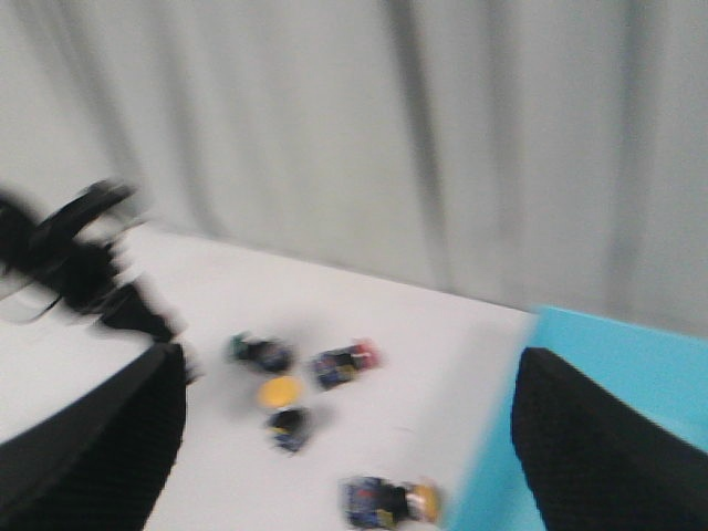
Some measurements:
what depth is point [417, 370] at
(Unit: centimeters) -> 67.3 cm.
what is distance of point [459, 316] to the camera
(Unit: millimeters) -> 749 mm.
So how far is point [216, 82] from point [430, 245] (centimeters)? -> 39.0 cm.
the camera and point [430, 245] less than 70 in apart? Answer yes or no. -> Yes.
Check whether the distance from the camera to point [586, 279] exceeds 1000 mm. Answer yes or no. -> No.
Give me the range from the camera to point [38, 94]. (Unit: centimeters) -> 89.3 cm.
